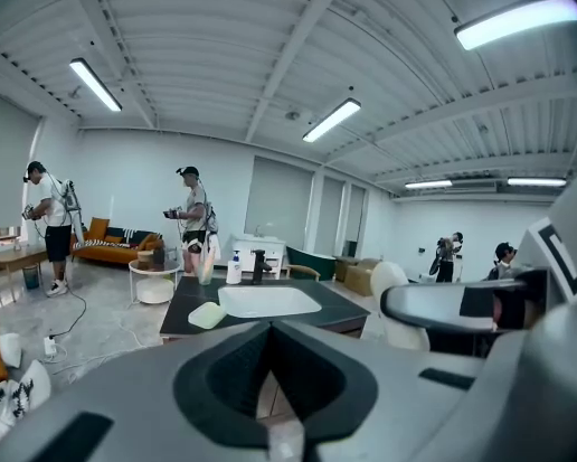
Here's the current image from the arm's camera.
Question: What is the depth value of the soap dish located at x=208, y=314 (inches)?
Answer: Somewhere near 17.2 inches.

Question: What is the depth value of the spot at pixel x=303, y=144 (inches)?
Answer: Somewhere near 133.8 inches.

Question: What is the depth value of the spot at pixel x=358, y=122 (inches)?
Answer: Somewhere near 92.1 inches.

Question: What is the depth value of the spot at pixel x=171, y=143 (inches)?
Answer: Somewhere near 101.7 inches.

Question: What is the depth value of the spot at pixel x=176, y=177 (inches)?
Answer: Somewhere near 105.0 inches.

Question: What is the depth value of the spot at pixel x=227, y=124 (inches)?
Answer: Somewhere near 107.1 inches.

